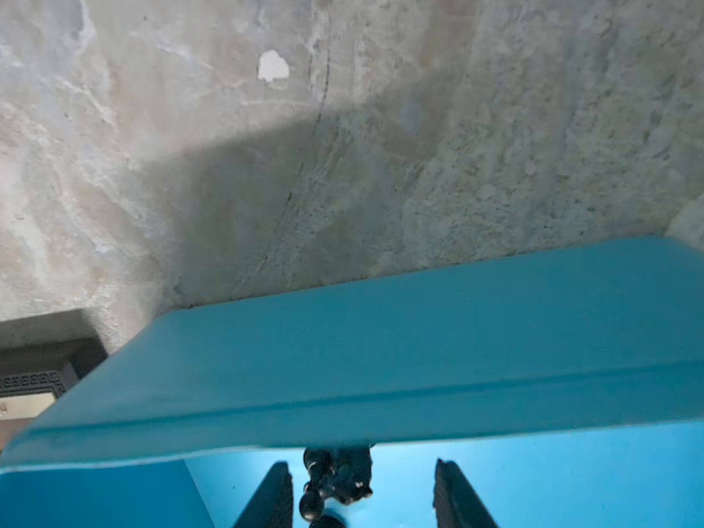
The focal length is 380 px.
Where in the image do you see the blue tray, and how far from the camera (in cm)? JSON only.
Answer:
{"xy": [450, 353], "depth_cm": 7.4}

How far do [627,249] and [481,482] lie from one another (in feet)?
0.285

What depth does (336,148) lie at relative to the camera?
10.7 centimetres

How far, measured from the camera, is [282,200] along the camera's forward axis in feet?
0.377

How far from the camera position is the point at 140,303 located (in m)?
0.138

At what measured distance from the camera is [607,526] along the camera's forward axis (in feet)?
0.420

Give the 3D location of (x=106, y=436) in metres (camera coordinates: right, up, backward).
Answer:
(-0.051, -0.033, -0.081)

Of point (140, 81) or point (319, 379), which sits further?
point (140, 81)

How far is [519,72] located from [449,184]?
3.0cm

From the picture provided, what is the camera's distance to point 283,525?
3.44 inches

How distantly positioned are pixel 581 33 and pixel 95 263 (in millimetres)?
158

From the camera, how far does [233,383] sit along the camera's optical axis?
0.274 ft

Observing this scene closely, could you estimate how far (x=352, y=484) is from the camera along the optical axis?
0.105 meters

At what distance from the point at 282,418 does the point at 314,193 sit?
62 mm

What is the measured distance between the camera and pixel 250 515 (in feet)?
0.246

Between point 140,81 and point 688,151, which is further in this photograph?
point 140,81

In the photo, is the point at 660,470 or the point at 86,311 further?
the point at 86,311

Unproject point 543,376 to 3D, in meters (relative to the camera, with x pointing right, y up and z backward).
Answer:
(0.031, -0.017, -0.062)
